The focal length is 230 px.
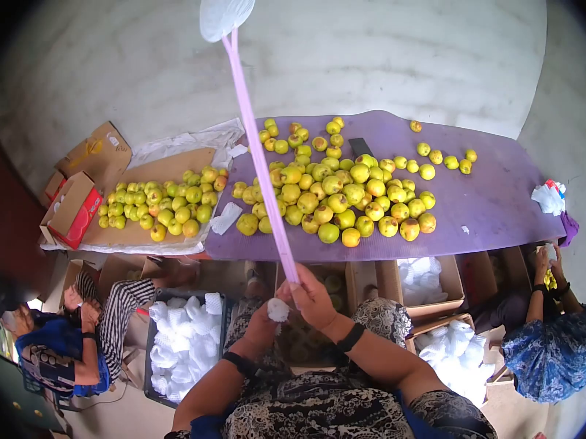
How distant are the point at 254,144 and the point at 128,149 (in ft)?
4.963

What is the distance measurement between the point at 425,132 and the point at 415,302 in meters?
0.869

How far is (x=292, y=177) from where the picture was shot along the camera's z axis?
2.240 feet

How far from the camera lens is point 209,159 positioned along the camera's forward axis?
1054 millimetres

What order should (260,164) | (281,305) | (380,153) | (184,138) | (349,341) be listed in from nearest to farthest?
(260,164) → (349,341) → (281,305) → (380,153) → (184,138)

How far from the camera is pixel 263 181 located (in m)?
0.335

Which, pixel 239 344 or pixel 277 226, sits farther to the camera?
pixel 239 344

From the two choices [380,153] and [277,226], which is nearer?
[277,226]

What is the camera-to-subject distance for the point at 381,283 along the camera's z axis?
32.01 inches

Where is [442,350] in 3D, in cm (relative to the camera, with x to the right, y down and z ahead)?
(46.9, 41.1, 50.3)

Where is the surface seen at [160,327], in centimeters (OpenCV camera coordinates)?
(-48.4, 38.5, 64.1)

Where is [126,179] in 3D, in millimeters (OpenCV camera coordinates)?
(-997, -248, 1060)

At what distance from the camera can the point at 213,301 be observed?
704mm

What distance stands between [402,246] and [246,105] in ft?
1.883

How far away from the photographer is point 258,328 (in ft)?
1.439

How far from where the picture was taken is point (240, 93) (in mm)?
288

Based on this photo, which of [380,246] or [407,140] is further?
[407,140]

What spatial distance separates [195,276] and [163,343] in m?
0.455

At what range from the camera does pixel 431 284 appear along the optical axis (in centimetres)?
79.2

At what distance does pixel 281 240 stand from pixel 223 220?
1.434ft

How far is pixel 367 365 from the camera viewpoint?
345mm

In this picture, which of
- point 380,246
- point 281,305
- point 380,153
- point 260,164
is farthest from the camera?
point 380,153

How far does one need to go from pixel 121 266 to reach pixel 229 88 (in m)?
1.135
